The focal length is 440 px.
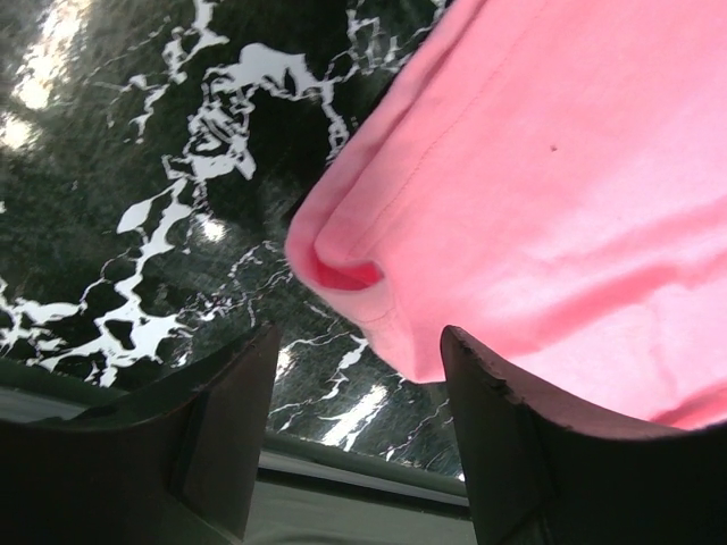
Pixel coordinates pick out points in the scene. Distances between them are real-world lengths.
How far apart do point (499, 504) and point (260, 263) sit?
0.392 feet

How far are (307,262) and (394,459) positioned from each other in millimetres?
173

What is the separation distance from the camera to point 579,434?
0.060 meters

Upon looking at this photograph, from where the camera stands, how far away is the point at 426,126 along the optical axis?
15.3 cm

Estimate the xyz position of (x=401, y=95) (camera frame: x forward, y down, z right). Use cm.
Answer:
(14.5, -6.0, 1.2)

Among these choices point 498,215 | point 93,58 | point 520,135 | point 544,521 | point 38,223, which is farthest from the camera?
point 498,215

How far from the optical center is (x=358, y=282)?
0.179 meters

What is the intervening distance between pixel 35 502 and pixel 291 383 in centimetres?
17.3

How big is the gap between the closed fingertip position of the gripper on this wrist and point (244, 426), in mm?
51

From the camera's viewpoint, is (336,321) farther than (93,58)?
Yes

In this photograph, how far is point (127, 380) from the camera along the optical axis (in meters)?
0.193

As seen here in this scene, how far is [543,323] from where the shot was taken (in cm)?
23.1

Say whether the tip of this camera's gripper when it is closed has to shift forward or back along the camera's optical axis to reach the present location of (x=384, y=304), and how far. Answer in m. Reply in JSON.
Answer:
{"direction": "forward", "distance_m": 0.026}

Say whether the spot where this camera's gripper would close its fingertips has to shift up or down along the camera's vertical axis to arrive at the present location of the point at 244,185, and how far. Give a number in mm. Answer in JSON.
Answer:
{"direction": "up", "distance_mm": 51}

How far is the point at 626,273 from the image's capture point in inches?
8.77

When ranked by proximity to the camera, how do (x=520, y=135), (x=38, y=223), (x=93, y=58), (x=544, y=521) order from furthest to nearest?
(x=520, y=135) → (x=38, y=223) → (x=93, y=58) → (x=544, y=521)

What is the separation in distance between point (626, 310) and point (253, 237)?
210mm

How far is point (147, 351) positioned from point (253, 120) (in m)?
0.109

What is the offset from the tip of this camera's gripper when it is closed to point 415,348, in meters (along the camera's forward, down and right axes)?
(0.048, 0.012, 0.024)

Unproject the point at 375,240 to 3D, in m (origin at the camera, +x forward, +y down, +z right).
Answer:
(0.176, -0.014, 0.004)

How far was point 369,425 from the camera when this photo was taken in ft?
0.838

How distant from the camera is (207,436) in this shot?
0.282ft

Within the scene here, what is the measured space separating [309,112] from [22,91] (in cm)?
8.0

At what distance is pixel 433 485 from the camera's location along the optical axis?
0.325 metres

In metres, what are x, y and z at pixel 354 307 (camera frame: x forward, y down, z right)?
(0.175, 0.012, -0.004)

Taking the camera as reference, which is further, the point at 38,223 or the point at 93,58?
the point at 38,223
